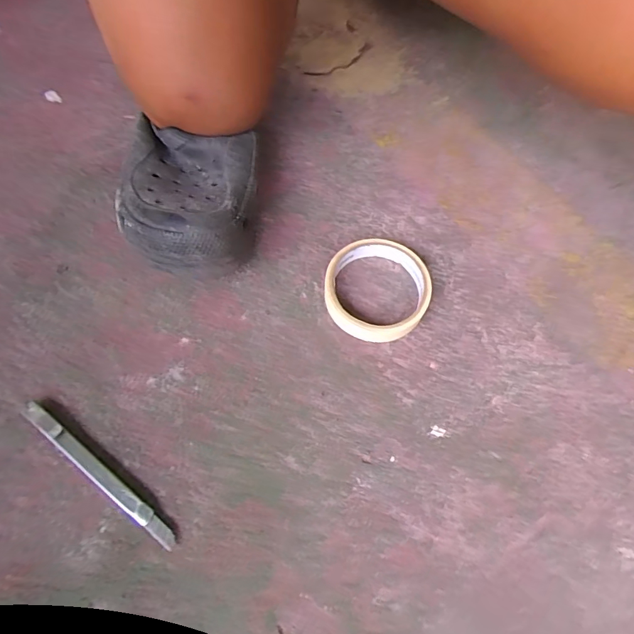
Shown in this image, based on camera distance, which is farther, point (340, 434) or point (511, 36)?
point (340, 434)

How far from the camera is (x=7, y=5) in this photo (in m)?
0.565

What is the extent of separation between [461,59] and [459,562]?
0.545 m

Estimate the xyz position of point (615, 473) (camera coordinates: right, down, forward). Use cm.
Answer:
(21.8, 11.5, 31.8)

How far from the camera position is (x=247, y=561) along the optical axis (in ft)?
0.939

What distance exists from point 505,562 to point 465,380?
4.96 inches

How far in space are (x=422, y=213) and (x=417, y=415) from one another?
7.83 inches

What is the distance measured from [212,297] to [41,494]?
0.187 meters

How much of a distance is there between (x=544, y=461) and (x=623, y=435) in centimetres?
6.9

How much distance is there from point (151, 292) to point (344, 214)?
191 millimetres

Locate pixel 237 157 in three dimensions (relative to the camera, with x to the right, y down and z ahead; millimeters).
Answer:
(-69, -139, 378)

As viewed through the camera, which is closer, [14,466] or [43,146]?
[14,466]

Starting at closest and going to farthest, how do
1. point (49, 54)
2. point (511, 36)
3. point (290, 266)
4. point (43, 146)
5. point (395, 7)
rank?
point (511, 36)
point (290, 266)
point (43, 146)
point (49, 54)
point (395, 7)

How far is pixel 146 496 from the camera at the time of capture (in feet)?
0.989

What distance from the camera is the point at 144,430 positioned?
321 mm

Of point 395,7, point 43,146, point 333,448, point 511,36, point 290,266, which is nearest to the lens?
point 511,36

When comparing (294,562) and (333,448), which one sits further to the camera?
(333,448)

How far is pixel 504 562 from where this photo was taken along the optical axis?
293 mm

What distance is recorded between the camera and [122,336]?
356 millimetres

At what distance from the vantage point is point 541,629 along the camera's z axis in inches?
10.93

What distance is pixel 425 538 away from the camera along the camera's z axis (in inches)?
11.63

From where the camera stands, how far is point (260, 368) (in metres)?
0.345

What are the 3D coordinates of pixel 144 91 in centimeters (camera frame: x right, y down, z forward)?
(-14.2, -18.6, 35.9)
